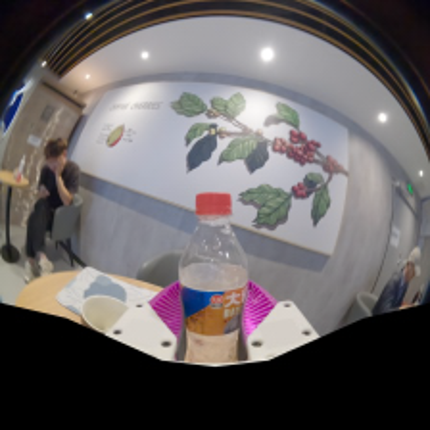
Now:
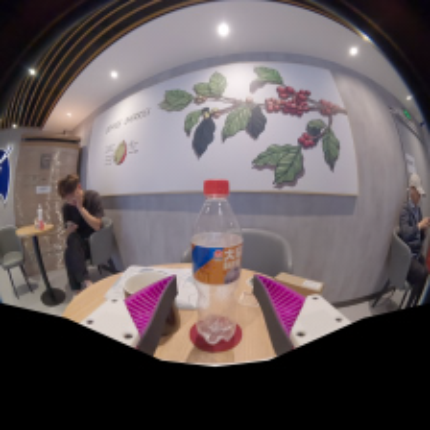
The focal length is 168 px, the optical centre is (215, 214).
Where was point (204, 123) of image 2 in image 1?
[207, 139]
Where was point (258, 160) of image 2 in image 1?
[246, 194]
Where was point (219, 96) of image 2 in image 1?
[232, 118]
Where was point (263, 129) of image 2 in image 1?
[262, 166]
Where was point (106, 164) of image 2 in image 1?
[98, 141]
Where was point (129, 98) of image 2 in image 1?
[146, 85]
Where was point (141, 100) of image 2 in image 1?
[156, 92]
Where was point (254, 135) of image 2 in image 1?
[251, 168]
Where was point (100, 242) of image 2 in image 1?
[65, 218]
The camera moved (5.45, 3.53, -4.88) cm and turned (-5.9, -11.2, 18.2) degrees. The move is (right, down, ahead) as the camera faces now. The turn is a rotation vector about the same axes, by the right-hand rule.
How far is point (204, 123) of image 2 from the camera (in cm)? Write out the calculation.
Match in image 1: (207, 139)
Lens distortion: too large to triangulate
Estimated depth ≈ 120.2 cm
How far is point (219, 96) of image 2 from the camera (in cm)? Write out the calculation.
Match in image 1: (232, 118)
Lens distortion: too large to triangulate
Estimated depth ≈ 113.5 cm
